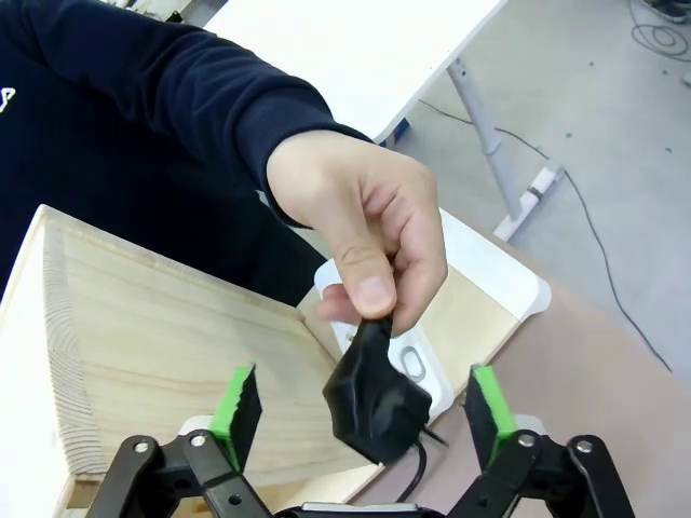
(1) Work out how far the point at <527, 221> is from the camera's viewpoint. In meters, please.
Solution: In this image, the depth of the point at <527, 221> is roughly 1.294 meters.
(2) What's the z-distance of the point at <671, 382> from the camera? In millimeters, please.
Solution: Seen from the camera, the point at <671, 382> lies at a depth of 259 millimeters.
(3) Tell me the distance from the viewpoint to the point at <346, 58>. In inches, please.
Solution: From where the picture was taken, the point at <346, 58> is about 27.3 inches away.
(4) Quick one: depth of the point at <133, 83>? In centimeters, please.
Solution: The camera is separated from the point at <133, 83> by 29.0 centimeters.
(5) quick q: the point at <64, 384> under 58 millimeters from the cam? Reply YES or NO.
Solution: NO
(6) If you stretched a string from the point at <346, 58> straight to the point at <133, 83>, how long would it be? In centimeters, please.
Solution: Straight-line distance, the point at <346, 58> to the point at <133, 83>: 50.9 centimeters.
